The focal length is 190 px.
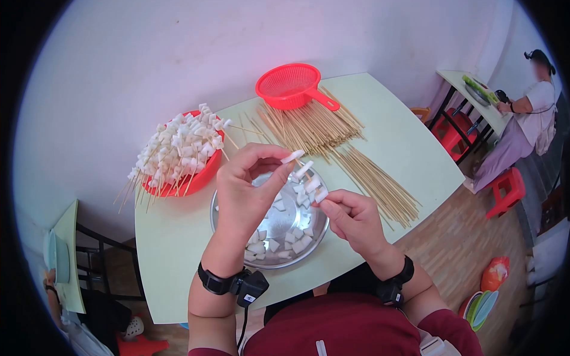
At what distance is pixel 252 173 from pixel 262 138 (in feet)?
0.906

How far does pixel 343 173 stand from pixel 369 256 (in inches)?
9.45

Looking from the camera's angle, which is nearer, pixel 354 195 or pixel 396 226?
pixel 354 195

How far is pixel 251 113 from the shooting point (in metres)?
0.552

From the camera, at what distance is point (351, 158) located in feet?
1.467

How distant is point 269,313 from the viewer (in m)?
0.427

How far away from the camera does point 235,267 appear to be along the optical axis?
21.9cm

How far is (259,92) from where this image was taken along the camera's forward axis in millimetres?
477

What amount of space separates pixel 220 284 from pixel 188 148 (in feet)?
0.935

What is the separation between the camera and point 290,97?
0.451m

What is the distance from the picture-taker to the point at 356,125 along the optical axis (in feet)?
1.635

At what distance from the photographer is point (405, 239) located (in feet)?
3.116

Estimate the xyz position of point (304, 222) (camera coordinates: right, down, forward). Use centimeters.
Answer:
(3.9, 9.3, 37.8)

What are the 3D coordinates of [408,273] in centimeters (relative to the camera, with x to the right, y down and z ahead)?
(20.8, 16.6, 23.2)

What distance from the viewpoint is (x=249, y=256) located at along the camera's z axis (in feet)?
1.081

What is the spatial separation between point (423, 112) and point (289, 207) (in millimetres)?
1087

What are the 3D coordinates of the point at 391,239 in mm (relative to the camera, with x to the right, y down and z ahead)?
(231, 137, 342)

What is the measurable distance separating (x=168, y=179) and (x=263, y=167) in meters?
0.276

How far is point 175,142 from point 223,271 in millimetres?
260
